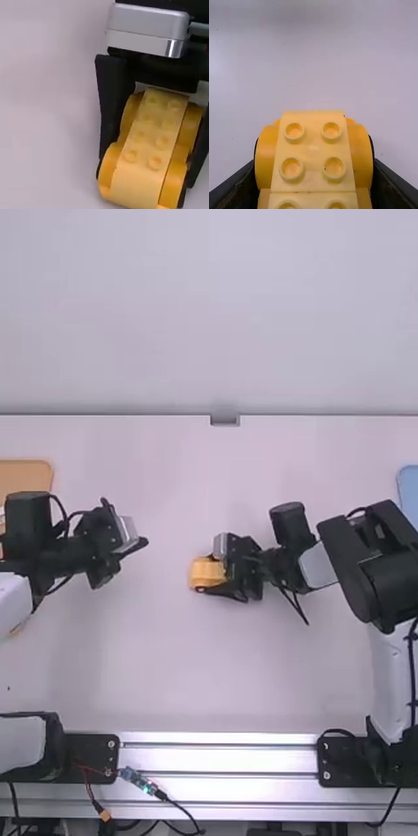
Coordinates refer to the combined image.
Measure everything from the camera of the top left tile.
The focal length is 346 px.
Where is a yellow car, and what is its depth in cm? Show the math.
Location: (147, 150)
Endpoints: (116, 142), (188, 161)
Span in the image = sqrt((188 - 116)^2 + (161 - 142)^2) = 74 px
True span: about 5.1 cm
Depth = focal length * true span / span in the image = 346 * 5.1 / 74 = 23.8 cm
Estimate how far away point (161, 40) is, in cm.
18.3
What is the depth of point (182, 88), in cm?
25.2
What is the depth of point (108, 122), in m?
0.26
